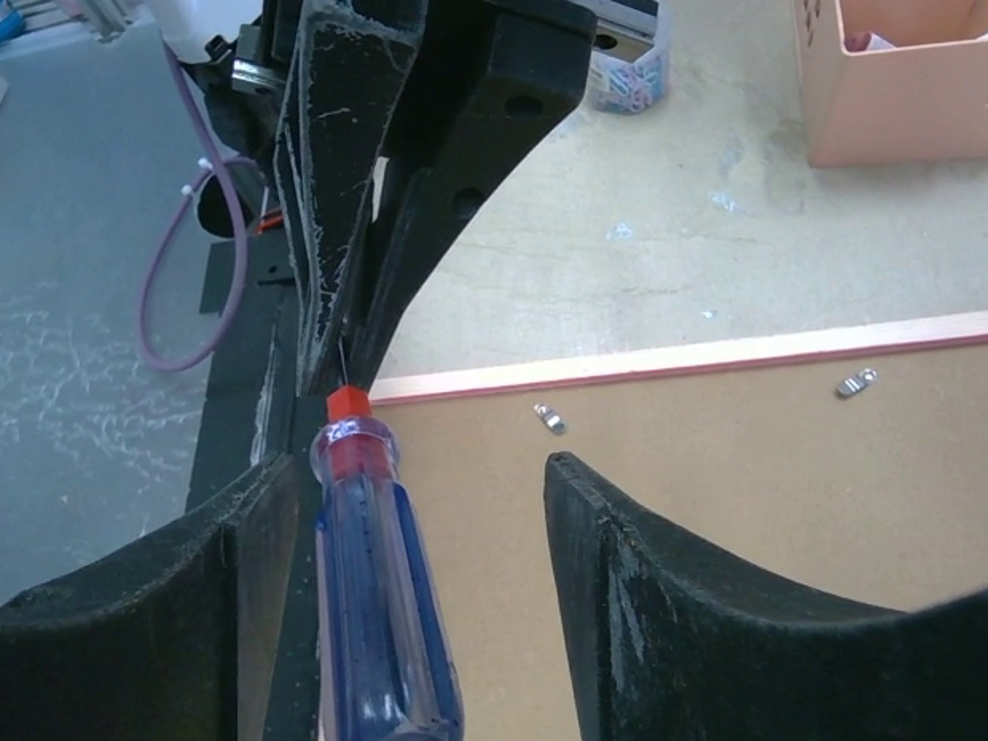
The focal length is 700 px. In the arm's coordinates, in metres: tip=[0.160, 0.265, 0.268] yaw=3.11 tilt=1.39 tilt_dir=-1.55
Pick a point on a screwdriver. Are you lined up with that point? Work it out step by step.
Screwdriver: pixel (389, 678)
Going straight down, the gripper lands at: (556, 636)
Gap right in the picture ≈ 0.004 m
Gap up in the picture ≈ -0.046 m
Picture right, in the arm's axes = (cos(yaw), sin(yaw)) = (cos(3.11), sin(3.11)) = (-1.000, 0.032)
Picture up, in the arm's axes = (-sin(yaw), cos(yaw)) = (-0.032, -1.000)
Move = gap right × picture right + gap up × picture up = 0.004 × (-1.000, 0.032) + (-0.046) × (-0.032, -1.000) = (-0.003, 0.046) m
Target = tip + move = (0.160, 0.265) + (-0.003, 0.046) = (0.157, 0.311) m
Distance to move = √((-0.003)² + 0.046²) = 0.046 m
Lined up (within 0.02 m)? 0.046 ≥ 0.02, so no
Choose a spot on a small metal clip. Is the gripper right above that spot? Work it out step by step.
Small metal clip: pixel (864, 378)
Going straight down, the gripper lands at: (556, 636)
Gap right in the picture ≈ 0.178 m
Gap up in the picture ≈ 0.124 m
Picture right, in the arm's axes = (cos(yaw), sin(yaw)) = (cos(3.11), sin(3.11)) = (-1.000, 0.032)
Picture up, in the arm's axes = (-sin(yaw), cos(yaw)) = (-0.032, -1.000)
Move = gap right × picture right + gap up × picture up = 0.178 × (-1.000, 0.032) + 0.124 × (-0.032, -1.000) = (-0.182, -0.118) m
Target = tip + move = (0.160, 0.265) + (-0.182, -0.118) = (-0.022, 0.147) m
Distance to move = √((-0.182)² + (-0.118)²) = 0.217 m
Lined up (within 0.02 m)? 0.217 ≥ 0.02, so no
